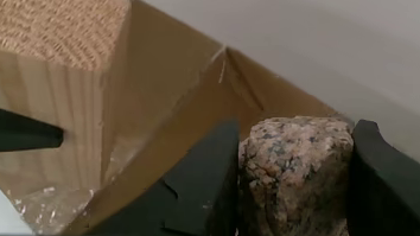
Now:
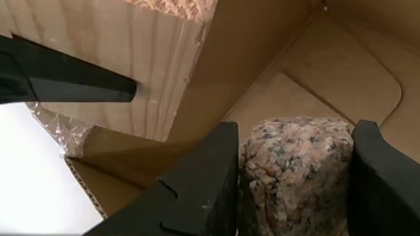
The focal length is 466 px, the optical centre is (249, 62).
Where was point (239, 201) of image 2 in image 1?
on the gripper
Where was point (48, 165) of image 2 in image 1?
out of view
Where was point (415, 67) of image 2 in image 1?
hidden
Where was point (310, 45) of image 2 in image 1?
hidden
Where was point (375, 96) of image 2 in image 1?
hidden
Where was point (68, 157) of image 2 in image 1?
out of view
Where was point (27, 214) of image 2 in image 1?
out of view
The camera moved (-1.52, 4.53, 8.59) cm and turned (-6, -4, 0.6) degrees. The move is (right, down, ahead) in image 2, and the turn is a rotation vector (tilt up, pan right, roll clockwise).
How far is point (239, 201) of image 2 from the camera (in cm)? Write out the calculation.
Same point in image 1: it moves with the camera, so can't triangulate
Depth by eye ≈ 9.3 cm
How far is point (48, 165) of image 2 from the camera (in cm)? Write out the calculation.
Same point in image 1: out of view, so can't triangulate
Depth by eye ≈ 40.5 cm
